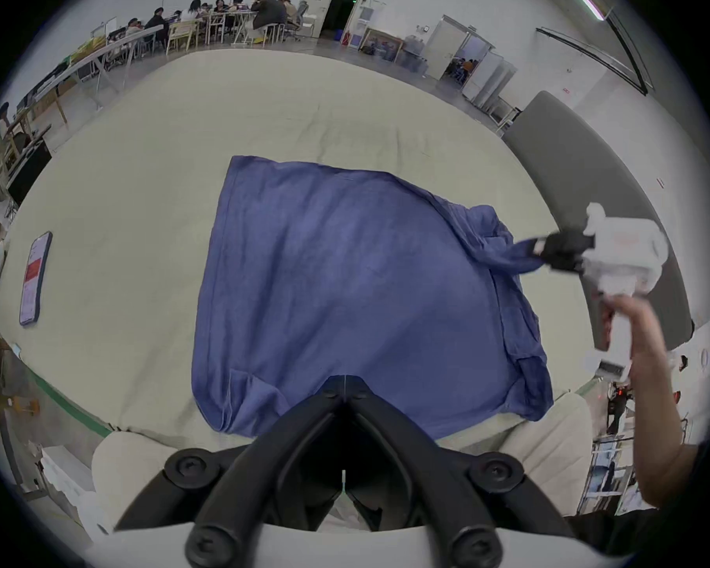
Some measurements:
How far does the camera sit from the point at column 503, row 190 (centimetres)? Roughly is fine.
Roughly 58cm.
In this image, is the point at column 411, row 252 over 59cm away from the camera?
no
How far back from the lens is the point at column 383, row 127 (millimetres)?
Somewhere near 470mm.
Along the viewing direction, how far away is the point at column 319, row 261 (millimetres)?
Maybe 267mm.
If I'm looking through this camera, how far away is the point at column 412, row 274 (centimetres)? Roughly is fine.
Its depth is about 30cm.
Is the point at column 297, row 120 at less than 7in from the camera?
no
